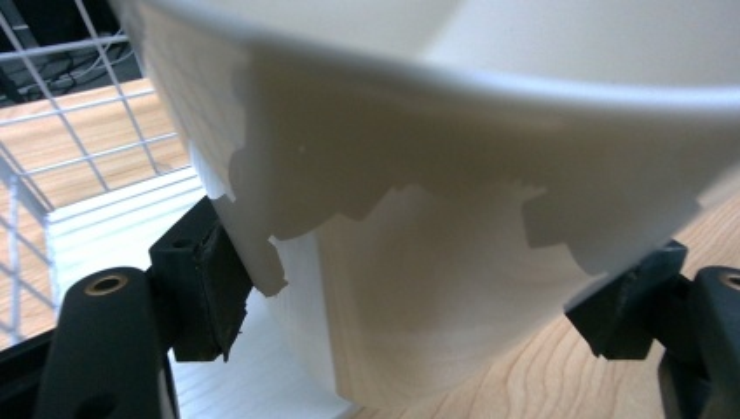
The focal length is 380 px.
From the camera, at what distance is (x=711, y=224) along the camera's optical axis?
9.18 inches

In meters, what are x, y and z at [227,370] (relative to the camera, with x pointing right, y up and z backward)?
(-0.055, -0.063, -0.147)

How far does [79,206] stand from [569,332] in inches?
10.05

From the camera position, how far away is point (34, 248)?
0.170m

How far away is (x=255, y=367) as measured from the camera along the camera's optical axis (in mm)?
148

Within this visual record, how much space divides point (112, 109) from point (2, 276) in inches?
5.33

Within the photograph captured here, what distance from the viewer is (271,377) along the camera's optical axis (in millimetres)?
146

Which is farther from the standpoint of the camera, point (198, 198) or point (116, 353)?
point (198, 198)

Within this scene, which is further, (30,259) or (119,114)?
(119,114)

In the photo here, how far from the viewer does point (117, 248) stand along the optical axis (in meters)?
0.182

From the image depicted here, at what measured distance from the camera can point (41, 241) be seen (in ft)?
0.608

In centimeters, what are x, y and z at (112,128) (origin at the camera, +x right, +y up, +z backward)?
(-16.9, 5.4, -24.7)

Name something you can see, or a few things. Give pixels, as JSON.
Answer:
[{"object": "white cup", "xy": [454, 217]}]

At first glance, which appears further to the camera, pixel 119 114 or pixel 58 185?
pixel 119 114

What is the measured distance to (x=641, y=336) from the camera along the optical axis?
0.079 m

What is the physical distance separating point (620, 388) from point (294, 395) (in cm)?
13.5

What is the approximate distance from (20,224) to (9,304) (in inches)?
1.94

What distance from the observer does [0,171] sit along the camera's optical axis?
0.173 meters
